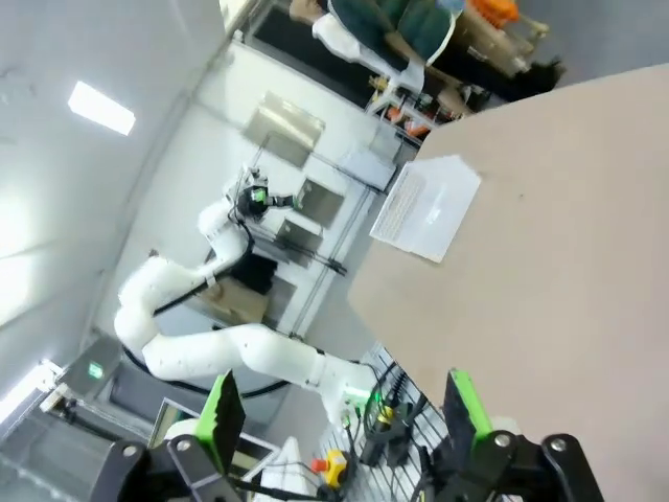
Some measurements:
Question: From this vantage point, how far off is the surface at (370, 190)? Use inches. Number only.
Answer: 165.9

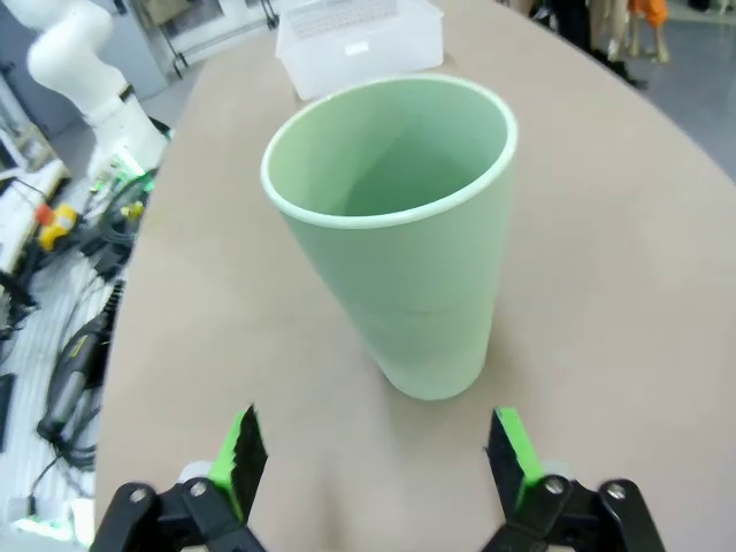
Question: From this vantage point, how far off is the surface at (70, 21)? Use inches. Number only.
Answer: 19.1

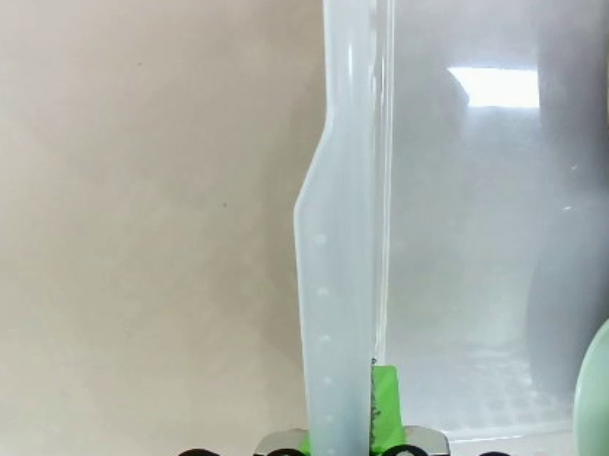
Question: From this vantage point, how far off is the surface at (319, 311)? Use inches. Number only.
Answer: 3.9

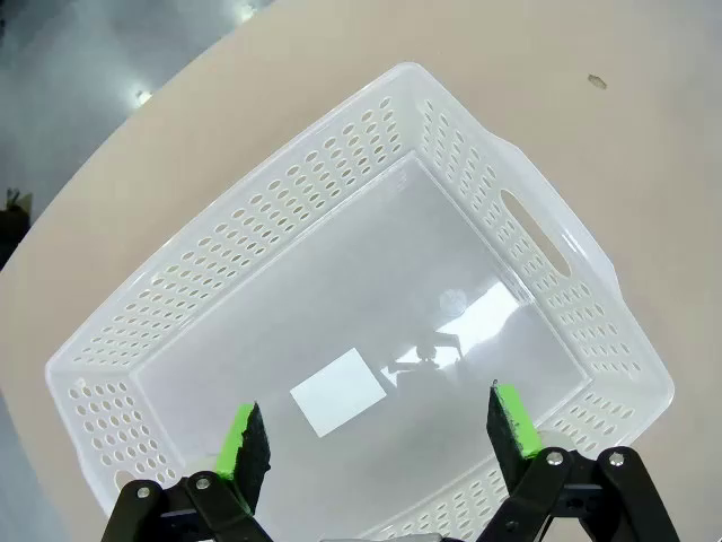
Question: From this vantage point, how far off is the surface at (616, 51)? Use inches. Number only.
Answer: 9.6

